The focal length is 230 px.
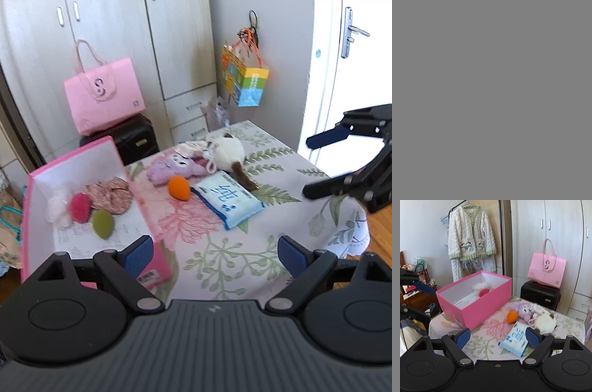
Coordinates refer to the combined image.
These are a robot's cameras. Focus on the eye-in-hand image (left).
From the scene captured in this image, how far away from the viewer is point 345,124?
8.08 inches

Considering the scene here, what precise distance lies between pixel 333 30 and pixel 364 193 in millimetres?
761

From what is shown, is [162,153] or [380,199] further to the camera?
[162,153]

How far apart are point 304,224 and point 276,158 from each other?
0.619 ft

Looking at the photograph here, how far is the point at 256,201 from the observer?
0.39 m

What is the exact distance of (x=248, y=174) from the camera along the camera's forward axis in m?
0.46

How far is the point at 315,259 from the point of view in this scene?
0.09 metres

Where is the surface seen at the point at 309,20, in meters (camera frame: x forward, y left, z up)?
(0.497, -0.360, 0.574)

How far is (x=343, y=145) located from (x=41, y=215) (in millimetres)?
1278

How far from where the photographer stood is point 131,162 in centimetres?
97.1

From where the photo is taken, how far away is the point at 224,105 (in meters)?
1.23

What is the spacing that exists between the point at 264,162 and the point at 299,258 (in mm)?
409

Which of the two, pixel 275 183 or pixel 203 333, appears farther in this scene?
pixel 275 183

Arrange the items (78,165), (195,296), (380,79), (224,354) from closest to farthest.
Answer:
(224,354) < (195,296) < (78,165) < (380,79)

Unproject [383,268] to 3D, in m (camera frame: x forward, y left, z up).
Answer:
(0.062, -0.072, -0.030)

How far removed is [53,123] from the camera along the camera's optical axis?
869 mm

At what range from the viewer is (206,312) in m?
0.06
